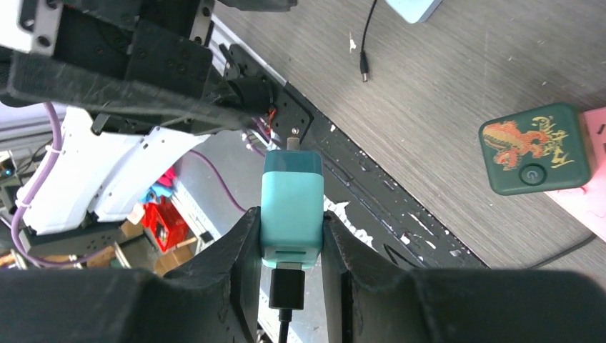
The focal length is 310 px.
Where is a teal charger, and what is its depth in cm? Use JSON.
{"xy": [293, 179], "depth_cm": 13.1}
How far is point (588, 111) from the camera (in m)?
0.232
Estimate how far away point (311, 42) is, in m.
0.407
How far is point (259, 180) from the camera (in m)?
0.587
